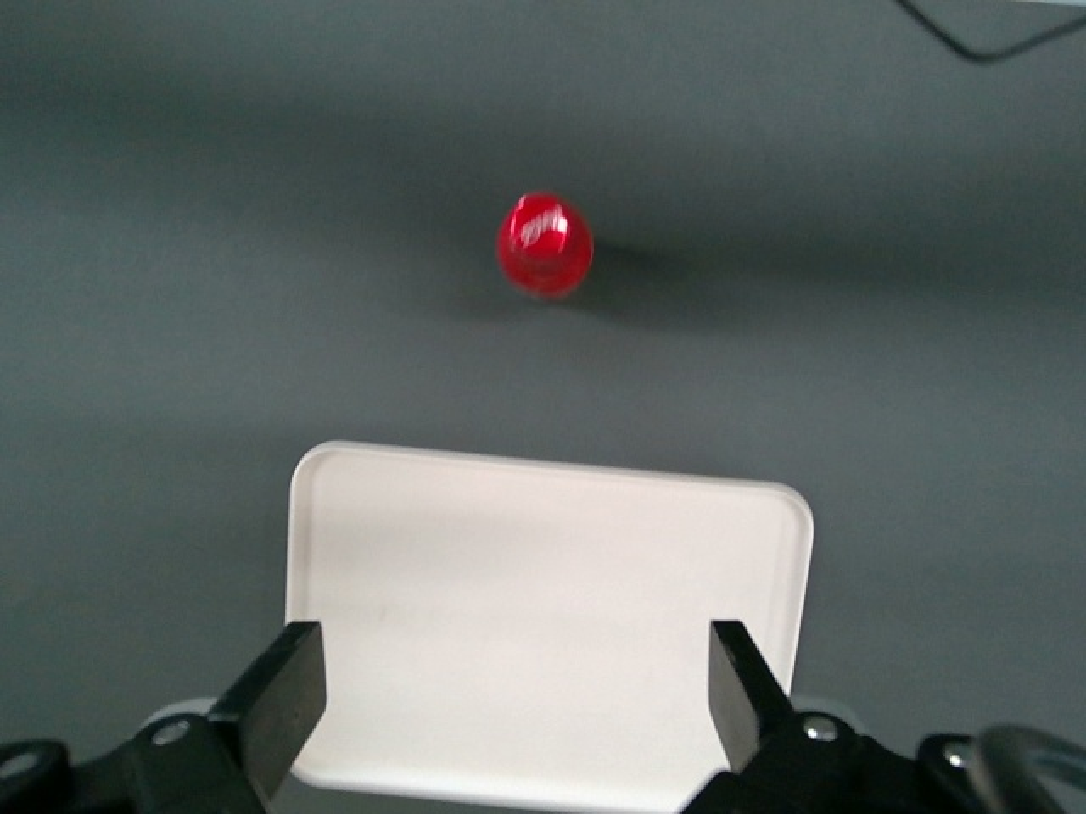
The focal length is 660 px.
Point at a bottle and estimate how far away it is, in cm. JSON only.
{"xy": [545, 248], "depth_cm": 32.8}
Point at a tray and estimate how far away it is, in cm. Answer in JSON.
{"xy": [543, 594], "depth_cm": 48.4}
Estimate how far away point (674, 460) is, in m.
0.474
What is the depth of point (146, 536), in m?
0.483
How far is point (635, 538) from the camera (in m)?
0.479
